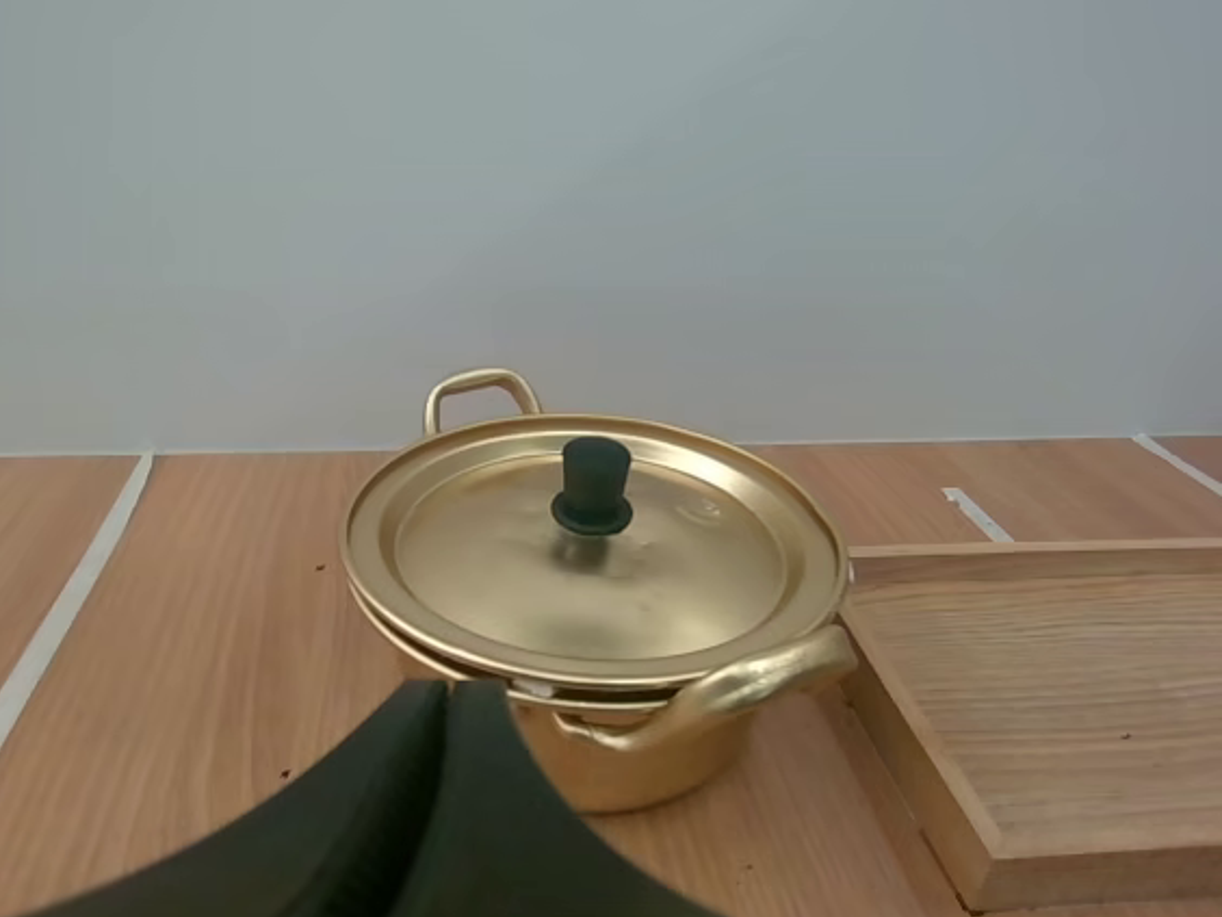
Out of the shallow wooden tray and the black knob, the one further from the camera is the shallow wooden tray.
